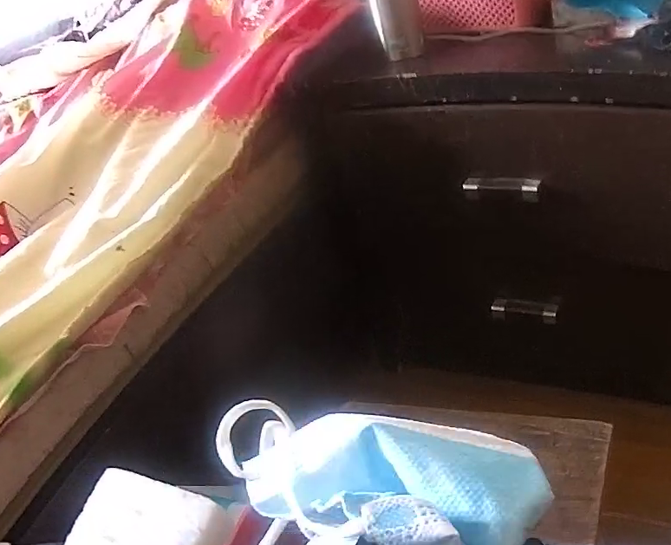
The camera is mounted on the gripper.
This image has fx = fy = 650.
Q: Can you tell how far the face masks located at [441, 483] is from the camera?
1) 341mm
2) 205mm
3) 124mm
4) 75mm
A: 3)
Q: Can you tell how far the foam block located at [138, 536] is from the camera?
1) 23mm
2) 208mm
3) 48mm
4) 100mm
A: 2)
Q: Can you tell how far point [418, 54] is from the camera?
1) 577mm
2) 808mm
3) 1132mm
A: 2)
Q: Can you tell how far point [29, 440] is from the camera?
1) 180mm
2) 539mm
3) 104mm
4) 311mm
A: 2)
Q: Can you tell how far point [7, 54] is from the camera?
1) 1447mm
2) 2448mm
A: 1)
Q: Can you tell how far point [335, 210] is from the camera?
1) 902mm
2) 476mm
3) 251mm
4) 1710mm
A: 1)
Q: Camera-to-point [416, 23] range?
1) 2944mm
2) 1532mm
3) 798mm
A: 3)
